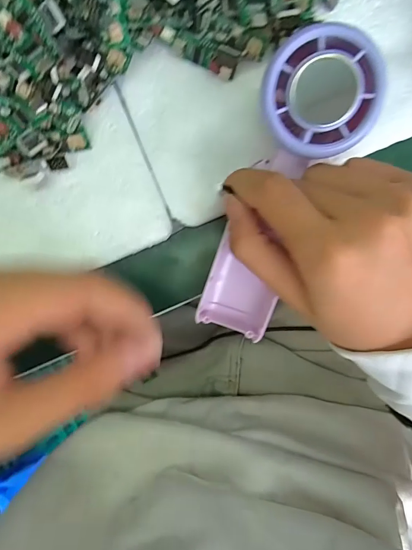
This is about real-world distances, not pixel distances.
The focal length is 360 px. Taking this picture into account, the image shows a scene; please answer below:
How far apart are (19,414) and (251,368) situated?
0.234 metres

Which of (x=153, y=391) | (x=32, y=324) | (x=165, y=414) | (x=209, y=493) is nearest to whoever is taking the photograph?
(x=32, y=324)

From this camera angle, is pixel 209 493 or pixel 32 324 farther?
pixel 209 493

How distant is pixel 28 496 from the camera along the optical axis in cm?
25.5

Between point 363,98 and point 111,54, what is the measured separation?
142mm

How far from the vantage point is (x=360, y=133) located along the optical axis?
0.556 feet

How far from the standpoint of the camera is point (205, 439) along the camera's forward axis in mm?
280

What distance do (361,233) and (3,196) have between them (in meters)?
0.207

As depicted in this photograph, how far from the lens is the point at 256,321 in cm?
23.1

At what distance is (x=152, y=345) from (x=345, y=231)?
9.6 cm

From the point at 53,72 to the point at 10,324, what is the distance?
0.478 feet

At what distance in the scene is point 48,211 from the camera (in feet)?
0.738

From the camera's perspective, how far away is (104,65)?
8.38 inches

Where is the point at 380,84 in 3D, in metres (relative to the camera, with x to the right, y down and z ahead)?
(0.078, -0.085, 0.161)

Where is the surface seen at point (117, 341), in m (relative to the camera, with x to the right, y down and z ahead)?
(-0.037, 0.028, 0.152)

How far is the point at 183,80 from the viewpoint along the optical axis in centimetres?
22.0

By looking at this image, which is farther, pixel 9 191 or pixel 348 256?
pixel 9 191

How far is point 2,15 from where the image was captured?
18.8 cm

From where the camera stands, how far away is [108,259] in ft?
0.740

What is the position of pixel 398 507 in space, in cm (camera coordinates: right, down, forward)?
(16.3, 19.7, 30.5)

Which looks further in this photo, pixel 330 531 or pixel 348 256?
pixel 330 531

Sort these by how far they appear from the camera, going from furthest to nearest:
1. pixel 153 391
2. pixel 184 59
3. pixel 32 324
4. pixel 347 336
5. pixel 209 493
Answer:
pixel 153 391, pixel 209 493, pixel 184 59, pixel 347 336, pixel 32 324

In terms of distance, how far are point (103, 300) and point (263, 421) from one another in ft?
0.737
